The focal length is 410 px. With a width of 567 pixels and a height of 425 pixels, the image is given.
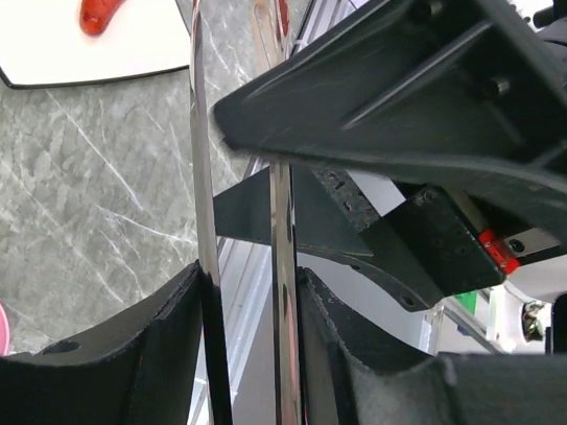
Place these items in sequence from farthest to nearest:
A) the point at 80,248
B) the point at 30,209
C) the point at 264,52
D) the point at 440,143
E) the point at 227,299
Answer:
the point at 227,299 > the point at 80,248 > the point at 30,209 > the point at 264,52 > the point at 440,143

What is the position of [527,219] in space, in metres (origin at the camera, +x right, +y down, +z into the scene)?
(0.068, 0.002, 0.116)

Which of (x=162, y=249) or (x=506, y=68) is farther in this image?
(x=162, y=249)

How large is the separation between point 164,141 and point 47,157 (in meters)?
0.126

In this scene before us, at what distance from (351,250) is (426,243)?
0.034 m

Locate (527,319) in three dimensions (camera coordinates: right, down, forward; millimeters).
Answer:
(630, 275, 1062)

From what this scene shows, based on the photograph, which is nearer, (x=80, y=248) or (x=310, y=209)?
(x=310, y=209)

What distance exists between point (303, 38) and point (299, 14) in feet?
0.143

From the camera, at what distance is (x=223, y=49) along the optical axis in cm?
53.9

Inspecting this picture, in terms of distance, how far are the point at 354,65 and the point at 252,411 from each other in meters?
0.479

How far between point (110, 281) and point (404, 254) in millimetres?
307

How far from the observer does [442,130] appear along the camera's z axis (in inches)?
4.52

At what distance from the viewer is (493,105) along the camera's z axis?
0.396 ft

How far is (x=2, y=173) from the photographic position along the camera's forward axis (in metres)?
0.341

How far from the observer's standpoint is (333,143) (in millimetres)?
107

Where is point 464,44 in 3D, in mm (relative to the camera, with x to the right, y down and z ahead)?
(49, -46, 113)

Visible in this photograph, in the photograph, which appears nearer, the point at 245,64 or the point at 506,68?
the point at 506,68

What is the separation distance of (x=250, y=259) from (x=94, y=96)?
25.9 centimetres

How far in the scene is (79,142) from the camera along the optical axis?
391 mm

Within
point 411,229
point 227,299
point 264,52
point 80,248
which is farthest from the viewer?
point 227,299

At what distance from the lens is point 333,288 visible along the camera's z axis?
0.630m

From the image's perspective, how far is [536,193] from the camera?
10.7 cm

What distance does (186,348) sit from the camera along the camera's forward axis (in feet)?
0.371
